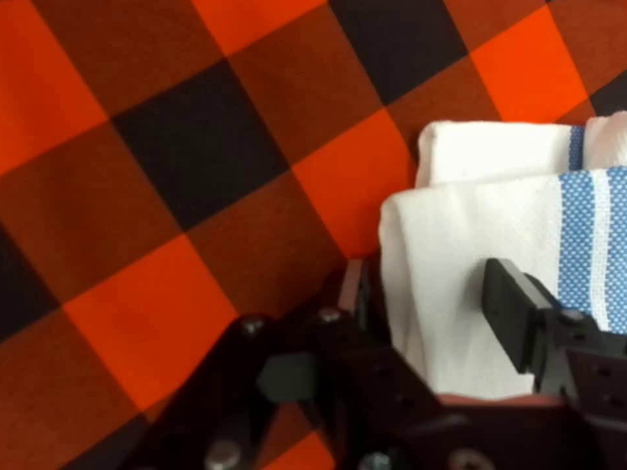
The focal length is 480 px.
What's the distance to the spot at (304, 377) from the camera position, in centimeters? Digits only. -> 11.7
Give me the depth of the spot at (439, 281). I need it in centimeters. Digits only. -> 14.1
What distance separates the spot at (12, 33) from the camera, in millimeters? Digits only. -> 140
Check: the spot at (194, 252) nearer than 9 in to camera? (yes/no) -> Yes
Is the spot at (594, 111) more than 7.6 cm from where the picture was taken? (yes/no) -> Yes
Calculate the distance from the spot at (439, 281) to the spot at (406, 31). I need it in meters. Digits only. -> 0.090
